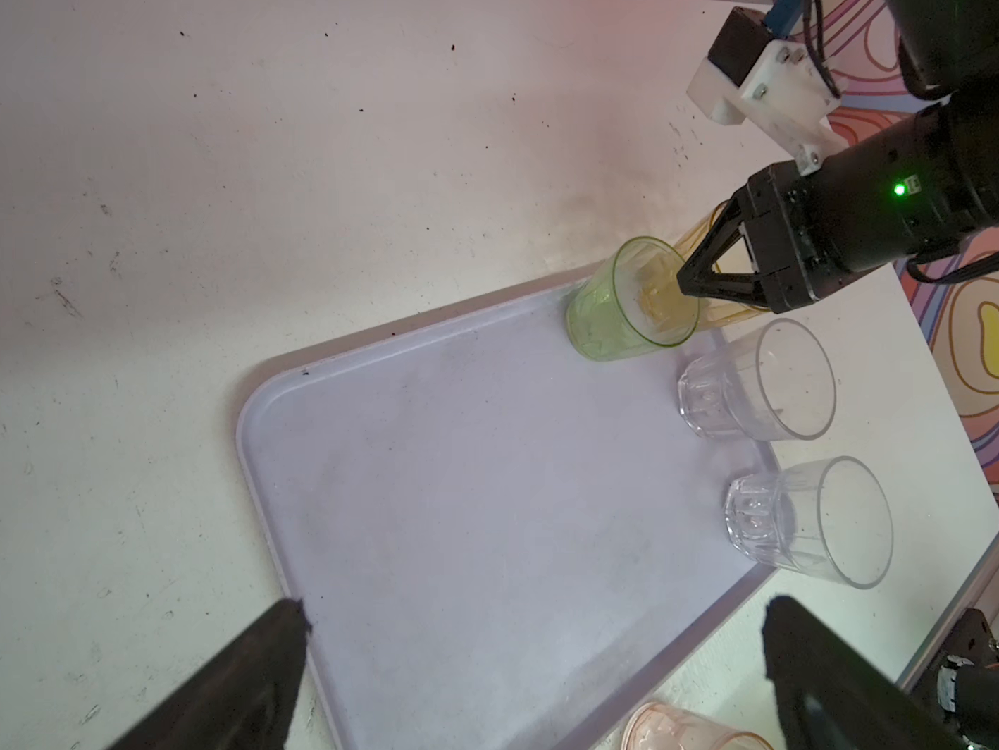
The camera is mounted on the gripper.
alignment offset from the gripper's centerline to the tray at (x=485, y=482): left 1 inch, then down 5 inches
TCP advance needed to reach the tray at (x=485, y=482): 7 inches
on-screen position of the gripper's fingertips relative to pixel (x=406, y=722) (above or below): above
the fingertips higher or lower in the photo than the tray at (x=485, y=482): lower
